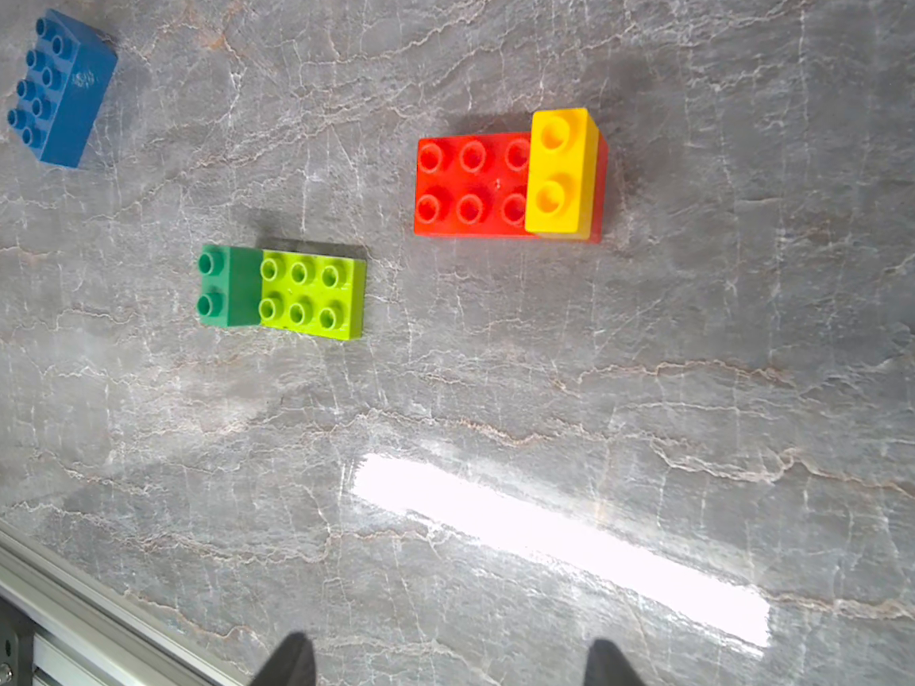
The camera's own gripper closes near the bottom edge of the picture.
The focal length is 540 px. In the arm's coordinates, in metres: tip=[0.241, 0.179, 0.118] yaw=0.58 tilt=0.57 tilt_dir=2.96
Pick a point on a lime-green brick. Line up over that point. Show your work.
Lime-green brick: at (311, 295)
Going straight down, the gripper lands at: (575, 490)
Error right in the image ≈ -0.109 m
Error up in the image ≈ 0.067 m
Image right, in the arm's axes = (cos(yaw), sin(yaw)) = (cos(0.58), sin(0.58)) = (0.836, 0.548)
Image up, in the arm's axes = (-sin(yaw), cos(yaw)) = (-0.548, 0.836)
Move = error right · image right + error up · image up = -0.109 · (0.836, 0.548) + 0.067 · (-0.548, 0.836) = (-0.128, -0.004) m
Target = tip + move = (0.241, 0.179) + (-0.128, -0.004) = (0.113, 0.175) m
Length of the move = √((-0.128)² + (-0.004)²) = 0.128 m
Lined up to begin with (within 0.02 m)? 0.128 ≥ 0.02, so no
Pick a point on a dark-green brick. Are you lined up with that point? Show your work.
Dark-green brick: at (228, 287)
Going straight down, the gripper lands at: (575, 490)
Error right in the image ≈ -0.137 m
Error up in the image ≈ 0.070 m
Image right, in the arm's axes = (cos(yaw), sin(yaw)) = (cos(0.58), sin(0.58)) = (0.836, 0.548)
Image up, in the arm's axes = (-sin(yaw), cos(yaw)) = (-0.548, 0.836)
Move = error right · image right + error up · image up = -0.137 · (0.836, 0.548) + 0.070 · (-0.548, 0.836) = (-0.153, -0.017) m
Target = tip + move = (0.241, 0.179) + (-0.153, -0.017) = (0.088, 0.162) m
Length of the move = √((-0.153)² + (-0.017)²) = 0.154 m
Lined up (within 0.02 m)? 0.154 ≥ 0.02, so no
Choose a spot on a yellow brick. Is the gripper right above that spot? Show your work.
Yellow brick: at (557, 170)
Going straight down, the gripper lands at: (575, 490)
Error right in the image ≈ 0.001 m
Error up in the image ≈ 0.098 m
Image right, in the arm's axes = (cos(yaw), sin(yaw)) = (cos(0.58), sin(0.58)) = (0.836, 0.548)
Image up, in the arm's axes = (-sin(yaw), cos(yaw)) = (-0.548, 0.836)
Move = error right · image right + error up · image up = 0.001 · (0.836, 0.548) + 0.098 · (-0.548, 0.836) = (-0.053, 0.082) m
Target = tip + move = (0.241, 0.179) + (-0.053, 0.082) = (0.188, 0.261) m
Length of the move = √((-0.053)² + 0.082²) = 0.098 m
Lined up (within 0.02 m)? 0.098 ≥ 0.02, so no
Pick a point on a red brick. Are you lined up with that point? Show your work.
Red brick: at (469, 183)
Going straight down, the gripper lands at: (575, 490)
Error right in the image ≈ -0.034 m
Error up in the image ≈ 0.101 m
Image right, in the arm's axes = (cos(yaw), sin(yaw)) = (cos(0.58), sin(0.58)) = (0.836, 0.548)
Image up, in the arm's axes = (-sin(yaw), cos(yaw)) = (-0.548, 0.836)
Move = error right · image right + error up · image up = -0.034 · (0.836, 0.548) + 0.101 · (-0.548, 0.836) = (-0.084, 0.066) m
Target = tip + move = (0.241, 0.179) + (-0.084, 0.066) = (0.157, 0.245) m
Length of the move = √((-0.084)² + 0.066²) = 0.107 m
Lined up (within 0.02 m)? 0.107 ≥ 0.02, so no
